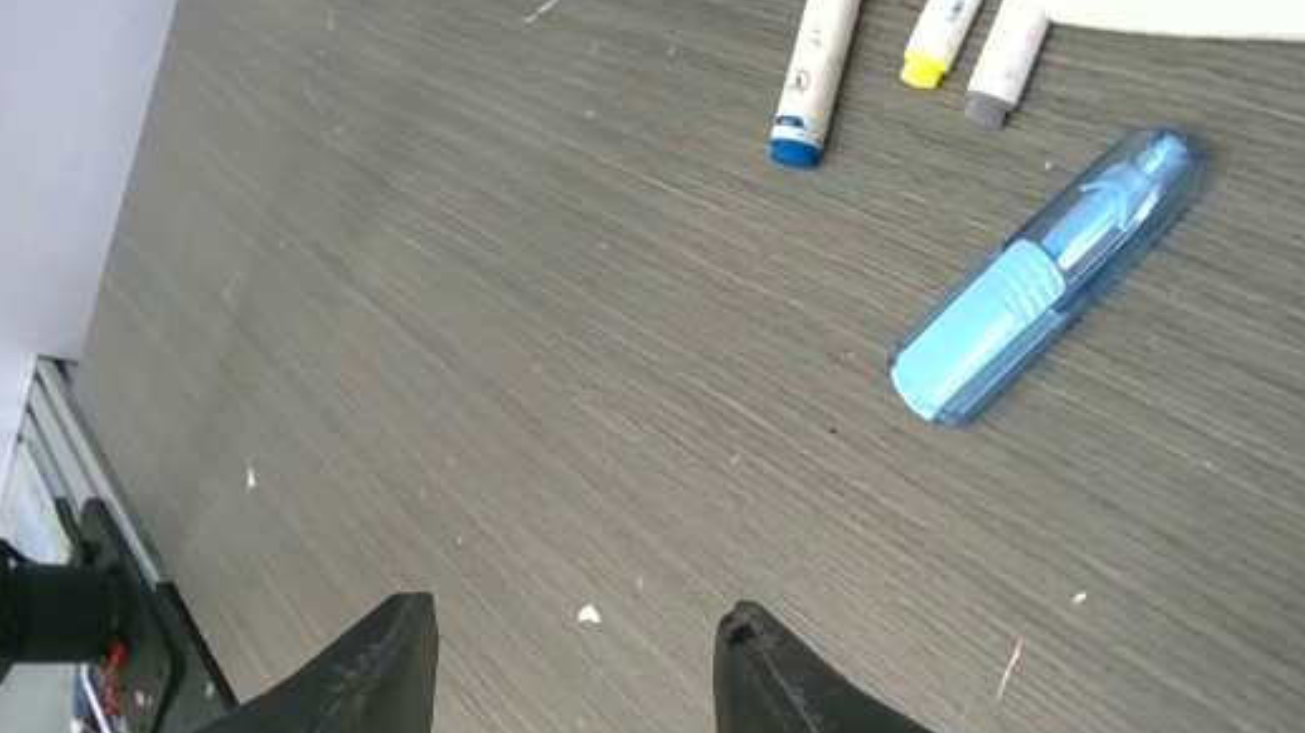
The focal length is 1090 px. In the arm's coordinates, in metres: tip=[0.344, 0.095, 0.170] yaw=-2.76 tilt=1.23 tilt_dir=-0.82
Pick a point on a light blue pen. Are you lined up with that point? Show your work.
Light blue pen: pixel (1071, 248)
Spot straight below the gripper: (1051, 654)
Gap right in the picture ≈ 0.021 m
Gap up in the picture ≈ 0.092 m
Picture right, in the arm's axes = (cos(yaw), sin(yaw)) = (cos(-2.76), sin(-2.76)) = (-0.928, -0.372)
Picture up, in the arm's axes = (-sin(yaw), cos(yaw)) = (0.372, -0.928)
Move = gap right × picture right + gap up × picture up = 0.021 × (-0.928, -0.372) + 0.092 × (0.372, -0.928) = (0.015, -0.093) m
Target = tip + move = (0.344, 0.095) + (0.015, -0.093) = (0.359, 0.002) m
Distance to move = √(0.015² + (-0.093)²) = 0.094 m
Lined up (within 0.02 m)? 0.094 ≥ 0.02, so no
